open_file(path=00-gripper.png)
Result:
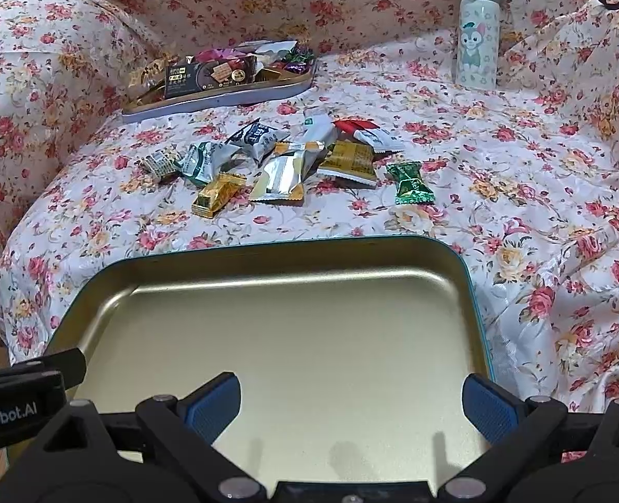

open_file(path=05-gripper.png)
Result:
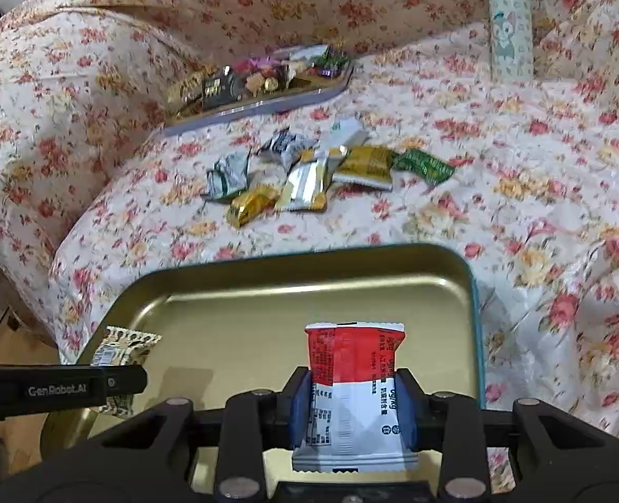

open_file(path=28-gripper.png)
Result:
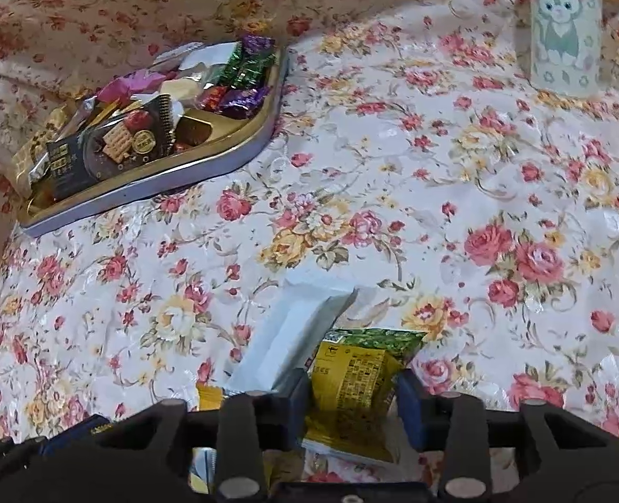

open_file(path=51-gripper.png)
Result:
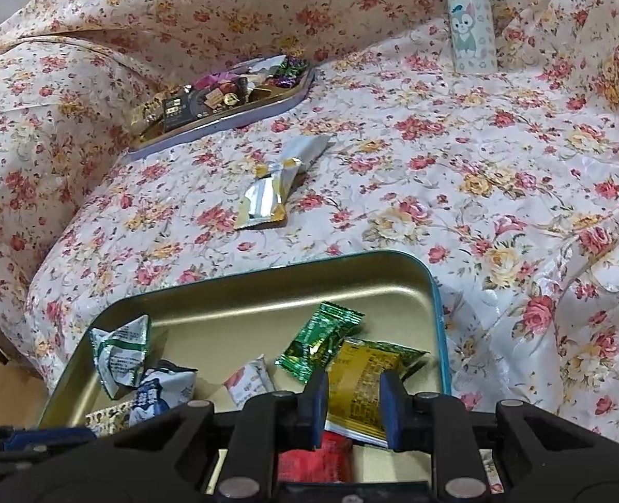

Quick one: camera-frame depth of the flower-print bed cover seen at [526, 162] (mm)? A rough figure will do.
308

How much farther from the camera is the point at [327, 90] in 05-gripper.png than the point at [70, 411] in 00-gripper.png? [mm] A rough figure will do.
435

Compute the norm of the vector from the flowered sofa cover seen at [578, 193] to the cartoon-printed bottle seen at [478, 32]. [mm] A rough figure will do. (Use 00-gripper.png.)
317

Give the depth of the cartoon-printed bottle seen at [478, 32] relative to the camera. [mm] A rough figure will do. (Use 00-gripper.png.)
477

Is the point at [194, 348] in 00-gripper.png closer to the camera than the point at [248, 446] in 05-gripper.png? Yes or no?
no

